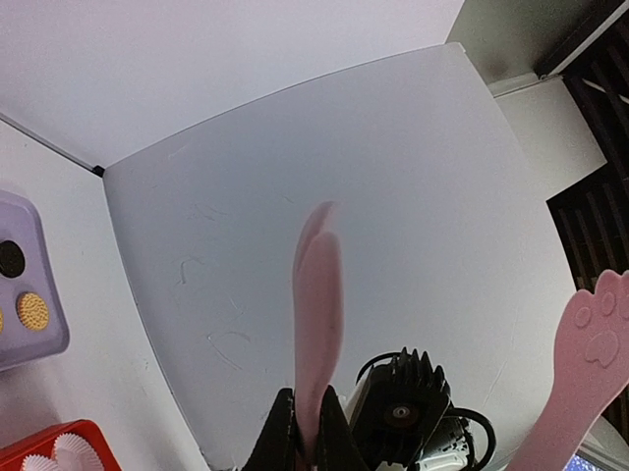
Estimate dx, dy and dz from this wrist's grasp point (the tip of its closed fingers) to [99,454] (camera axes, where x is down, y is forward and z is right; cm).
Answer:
(20.6, 18.0, -23.6)

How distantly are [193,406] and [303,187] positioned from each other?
1.707 feet

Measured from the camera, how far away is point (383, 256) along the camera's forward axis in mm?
674

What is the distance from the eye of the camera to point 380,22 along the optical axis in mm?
602

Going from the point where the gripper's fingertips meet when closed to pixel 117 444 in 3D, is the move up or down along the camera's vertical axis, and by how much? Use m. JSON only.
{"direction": "down", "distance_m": 0.250}

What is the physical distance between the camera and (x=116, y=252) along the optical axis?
611 millimetres

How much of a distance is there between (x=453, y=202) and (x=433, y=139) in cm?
15.3

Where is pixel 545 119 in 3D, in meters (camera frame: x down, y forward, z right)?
(-0.517, 1.222, 1.123)

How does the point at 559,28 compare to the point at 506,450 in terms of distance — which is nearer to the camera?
the point at 506,450

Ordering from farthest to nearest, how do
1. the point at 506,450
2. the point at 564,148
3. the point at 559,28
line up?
the point at 564,148, the point at 559,28, the point at 506,450

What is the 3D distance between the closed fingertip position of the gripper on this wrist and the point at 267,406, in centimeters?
62.2

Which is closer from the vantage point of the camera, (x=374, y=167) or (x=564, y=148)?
(x=374, y=167)

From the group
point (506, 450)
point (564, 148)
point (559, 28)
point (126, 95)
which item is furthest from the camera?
point (564, 148)

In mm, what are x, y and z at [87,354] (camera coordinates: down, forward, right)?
(182, 394, -317)

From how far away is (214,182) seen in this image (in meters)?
0.695

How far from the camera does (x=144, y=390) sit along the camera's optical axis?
495mm

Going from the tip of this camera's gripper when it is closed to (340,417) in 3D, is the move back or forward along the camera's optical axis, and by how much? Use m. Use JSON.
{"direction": "back", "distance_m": 0.019}

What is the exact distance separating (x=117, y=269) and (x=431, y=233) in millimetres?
651

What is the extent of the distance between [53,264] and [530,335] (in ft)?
3.127

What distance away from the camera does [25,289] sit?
0.313m

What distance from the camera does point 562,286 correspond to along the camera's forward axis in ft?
2.138

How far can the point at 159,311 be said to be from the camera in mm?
639

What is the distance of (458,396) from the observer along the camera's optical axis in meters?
0.621

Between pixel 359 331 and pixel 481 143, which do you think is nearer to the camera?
pixel 359 331

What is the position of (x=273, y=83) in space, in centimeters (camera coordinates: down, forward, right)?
(-32.6, 69.8, -7.0)

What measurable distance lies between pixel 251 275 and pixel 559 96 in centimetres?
167.1

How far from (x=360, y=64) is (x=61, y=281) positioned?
772 mm
